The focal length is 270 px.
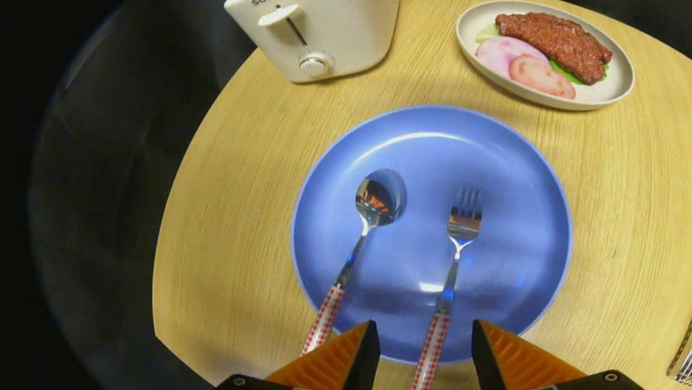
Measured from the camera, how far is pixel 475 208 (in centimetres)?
18.1

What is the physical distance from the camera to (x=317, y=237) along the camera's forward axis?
0.688 ft

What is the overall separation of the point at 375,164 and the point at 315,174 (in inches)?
1.90

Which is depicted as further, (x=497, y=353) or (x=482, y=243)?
(x=482, y=243)

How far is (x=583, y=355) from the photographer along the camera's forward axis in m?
0.119

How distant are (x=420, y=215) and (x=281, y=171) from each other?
144 millimetres

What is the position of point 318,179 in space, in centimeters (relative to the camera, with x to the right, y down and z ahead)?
(-2.1, -1.4, 20.9)

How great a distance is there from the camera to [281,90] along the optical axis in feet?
1.001

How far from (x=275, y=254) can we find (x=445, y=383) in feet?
0.632

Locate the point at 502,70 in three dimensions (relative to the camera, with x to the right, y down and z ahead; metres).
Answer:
(0.134, -0.140, 0.202)

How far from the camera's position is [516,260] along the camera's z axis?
0.160 m

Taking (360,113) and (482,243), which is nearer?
(482,243)

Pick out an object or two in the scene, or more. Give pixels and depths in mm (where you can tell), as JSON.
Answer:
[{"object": "blue plate", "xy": [520, 179], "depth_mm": 172}, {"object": "spoon", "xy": [351, 259], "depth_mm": 186}, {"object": "toaster", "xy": [318, 16]}]

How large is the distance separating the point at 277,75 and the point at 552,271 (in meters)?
0.375

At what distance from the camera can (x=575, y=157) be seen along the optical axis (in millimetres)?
169

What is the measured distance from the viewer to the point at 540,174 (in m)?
0.158

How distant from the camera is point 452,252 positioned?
0.181 metres

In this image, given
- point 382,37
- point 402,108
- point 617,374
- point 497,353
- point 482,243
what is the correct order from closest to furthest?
point 617,374 → point 497,353 → point 482,243 → point 402,108 → point 382,37
